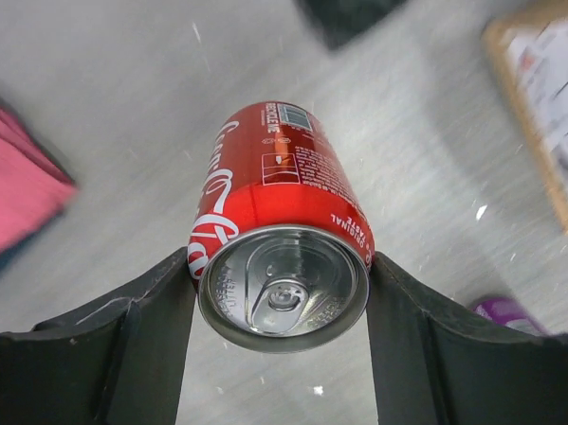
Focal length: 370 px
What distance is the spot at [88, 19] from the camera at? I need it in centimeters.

33.6 cm

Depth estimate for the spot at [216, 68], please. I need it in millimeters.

344 mm

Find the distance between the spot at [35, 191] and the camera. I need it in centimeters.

35.9 cm

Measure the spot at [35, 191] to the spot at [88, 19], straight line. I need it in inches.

6.7 in

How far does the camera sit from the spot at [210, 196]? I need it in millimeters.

124 mm

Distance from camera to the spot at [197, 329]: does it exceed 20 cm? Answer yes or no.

Yes

